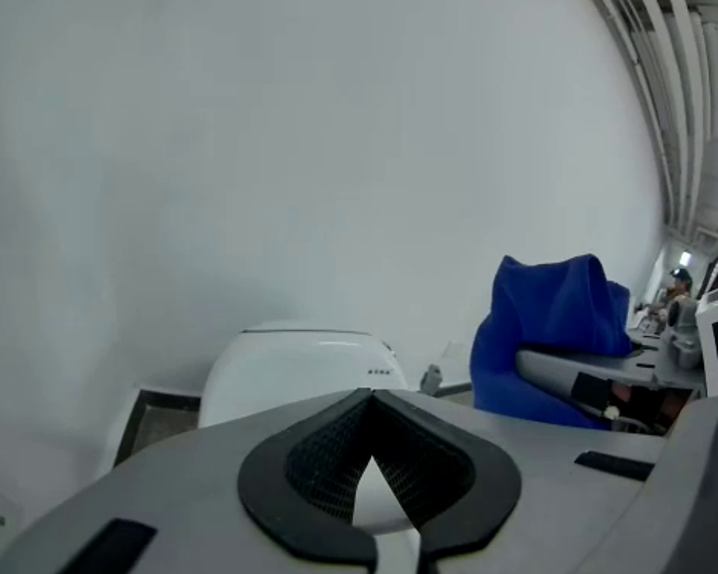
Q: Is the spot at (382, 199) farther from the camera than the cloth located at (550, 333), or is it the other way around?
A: the spot at (382, 199)
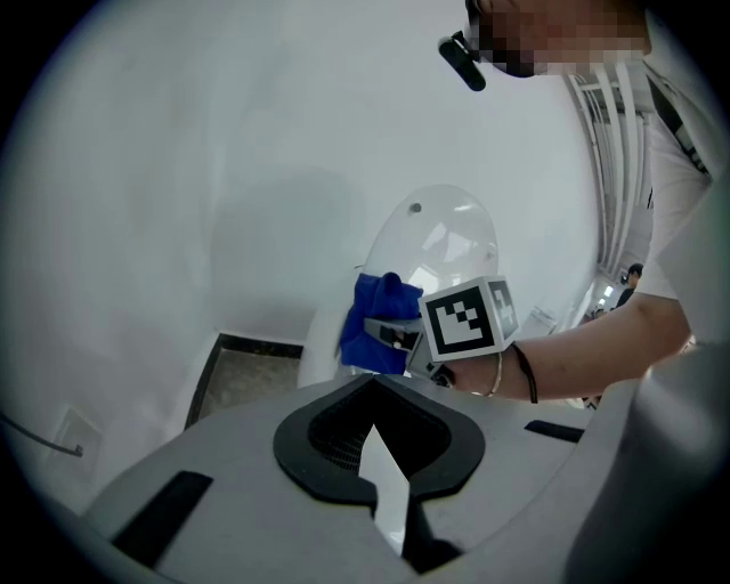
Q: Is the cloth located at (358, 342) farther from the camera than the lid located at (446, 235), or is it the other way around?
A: the lid
